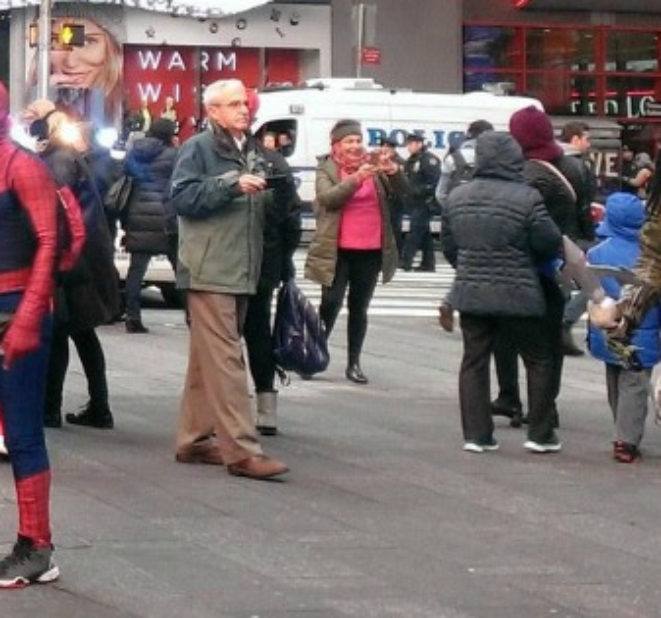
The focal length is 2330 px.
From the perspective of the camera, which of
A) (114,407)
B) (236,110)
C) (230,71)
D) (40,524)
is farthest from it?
(230,71)

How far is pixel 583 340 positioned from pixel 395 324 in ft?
6.15

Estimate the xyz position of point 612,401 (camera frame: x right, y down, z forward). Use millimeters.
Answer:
(1524, 498, 12539)

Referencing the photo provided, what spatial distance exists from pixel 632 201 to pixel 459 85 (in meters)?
31.5

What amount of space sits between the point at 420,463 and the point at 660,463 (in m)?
1.26

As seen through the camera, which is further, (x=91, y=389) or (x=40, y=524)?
(x=91, y=389)

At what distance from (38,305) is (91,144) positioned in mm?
7432

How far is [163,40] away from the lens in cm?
4119

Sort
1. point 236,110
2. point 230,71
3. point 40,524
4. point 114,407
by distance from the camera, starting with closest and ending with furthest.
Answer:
point 40,524
point 236,110
point 114,407
point 230,71

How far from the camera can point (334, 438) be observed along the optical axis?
12.6 metres

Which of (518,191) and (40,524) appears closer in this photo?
(40,524)

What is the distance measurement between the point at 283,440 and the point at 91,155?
4562 millimetres

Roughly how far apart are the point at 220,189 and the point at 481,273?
1.76 m

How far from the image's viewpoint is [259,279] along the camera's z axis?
460 inches

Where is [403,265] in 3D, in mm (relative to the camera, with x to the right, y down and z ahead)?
(927, -551, 29716)

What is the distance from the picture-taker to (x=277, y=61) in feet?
140

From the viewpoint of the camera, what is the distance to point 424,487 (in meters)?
10.8

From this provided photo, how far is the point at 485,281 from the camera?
39.1ft

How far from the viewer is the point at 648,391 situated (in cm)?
1198

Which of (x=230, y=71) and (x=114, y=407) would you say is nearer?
(x=114, y=407)

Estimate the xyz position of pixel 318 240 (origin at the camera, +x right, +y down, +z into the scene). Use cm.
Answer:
(-8, -45, 1528)

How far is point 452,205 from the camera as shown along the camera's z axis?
12226 mm

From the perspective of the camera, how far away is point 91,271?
12.2m
